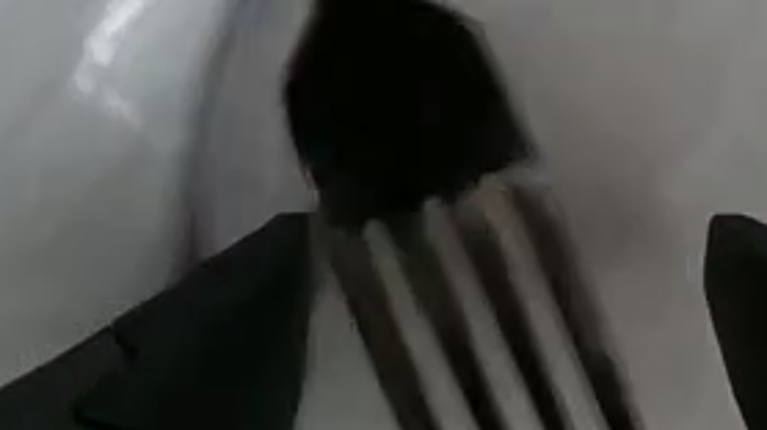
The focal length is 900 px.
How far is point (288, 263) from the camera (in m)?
0.091
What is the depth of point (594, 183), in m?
0.120
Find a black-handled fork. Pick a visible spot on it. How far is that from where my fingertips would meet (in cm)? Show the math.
Where the fingertips would meet: at (510, 254), depth ≈ 11.0 cm
Black-handled fork: at (409, 136), depth ≈ 11.6 cm
Forward = object depth − fingertip depth = 11.6 − 11.0 = 0.6 cm
Right of the fingertips ≈ -1.2 cm
Down from the fingertips ≈ -1.4 cm
Distance = √(forward² + right² + down²) = √(0.6² + (-1.2)² + (-1.4)²) = 1.9 cm
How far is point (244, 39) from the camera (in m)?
0.113
